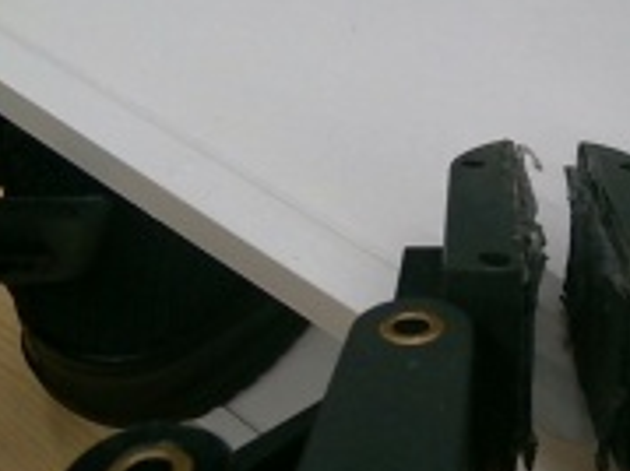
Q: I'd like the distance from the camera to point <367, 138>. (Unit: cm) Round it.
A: approx. 14 centimeters
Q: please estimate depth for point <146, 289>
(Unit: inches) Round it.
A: approx. 10 inches
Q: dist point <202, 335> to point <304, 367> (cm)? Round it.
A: approx. 5 centimeters
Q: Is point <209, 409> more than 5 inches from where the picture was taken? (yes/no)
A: yes
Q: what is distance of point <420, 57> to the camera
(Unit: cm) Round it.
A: approx. 15 centimeters
